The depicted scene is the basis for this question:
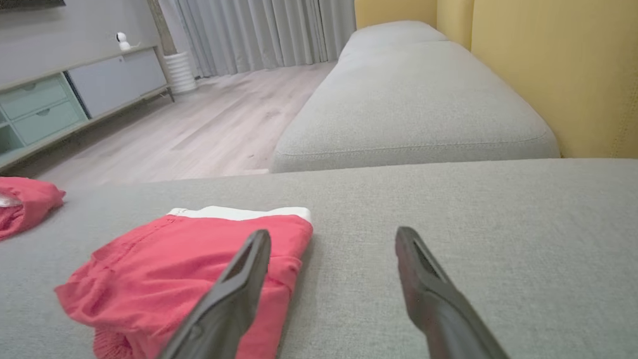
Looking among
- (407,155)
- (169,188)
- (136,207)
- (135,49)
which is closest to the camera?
(136,207)

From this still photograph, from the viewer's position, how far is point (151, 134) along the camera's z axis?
220.3cm

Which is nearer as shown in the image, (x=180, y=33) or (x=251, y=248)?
(x=251, y=248)

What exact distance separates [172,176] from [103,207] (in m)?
1.107

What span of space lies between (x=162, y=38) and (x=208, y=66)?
797 millimetres

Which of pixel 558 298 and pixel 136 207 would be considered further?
pixel 136 207

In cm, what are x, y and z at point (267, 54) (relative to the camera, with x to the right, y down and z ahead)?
(-58.4, -142.6, 375.1)

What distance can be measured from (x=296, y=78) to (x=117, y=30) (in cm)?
160.7

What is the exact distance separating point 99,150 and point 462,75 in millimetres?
2197

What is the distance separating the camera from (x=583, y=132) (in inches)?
20.67

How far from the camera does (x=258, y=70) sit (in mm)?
3845

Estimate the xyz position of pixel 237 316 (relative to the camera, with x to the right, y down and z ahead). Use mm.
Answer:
(-21, 35, 76)

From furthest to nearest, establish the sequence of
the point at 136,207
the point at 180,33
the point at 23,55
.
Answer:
the point at 180,33, the point at 23,55, the point at 136,207

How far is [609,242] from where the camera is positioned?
24.0 cm

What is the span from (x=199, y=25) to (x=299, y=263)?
13.640ft

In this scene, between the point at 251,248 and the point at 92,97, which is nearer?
the point at 251,248

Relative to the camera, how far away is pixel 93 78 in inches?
86.50

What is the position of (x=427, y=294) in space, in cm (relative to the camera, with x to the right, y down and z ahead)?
(2.8, 2.9, 7.6)

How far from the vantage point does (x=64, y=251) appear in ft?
1.194

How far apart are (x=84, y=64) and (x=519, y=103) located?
2539 millimetres

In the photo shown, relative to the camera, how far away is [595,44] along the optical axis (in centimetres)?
49.7

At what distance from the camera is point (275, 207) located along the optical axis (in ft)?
1.195

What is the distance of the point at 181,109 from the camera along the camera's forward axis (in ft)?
8.940
